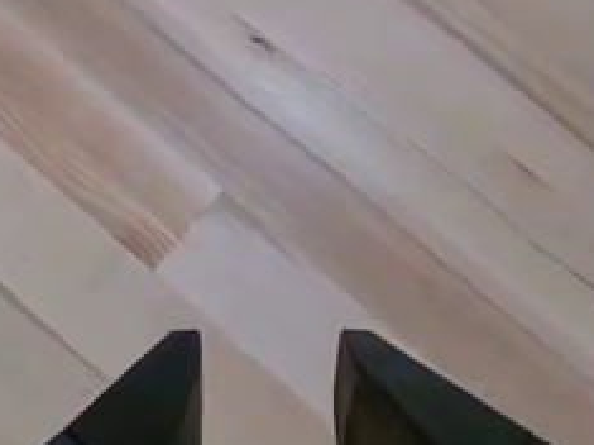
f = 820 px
Input: Give me the range from the camera to the point at <425, 195>. Give it in centimeters.
Output: Somewhere near 34.4 centimetres.
Input: Give me the range from the camera to the point at <218, 443>. Give it in centimeters.
Output: Somewhere near 32.0 centimetres.
Input: Give me the range from the camera to the point at <448, 415>. Give it in centimeters.
Output: Somewhere near 8.1 centimetres.
Input: Give me the range from the camera to the point at <559, 152>. Give it in centimeters.
Output: Somewhere near 35.3 centimetres.
Input: Give me the range from the camera to the point at <504, 77>. Give it in centimeters.
Output: Somewhere near 35.6 centimetres.
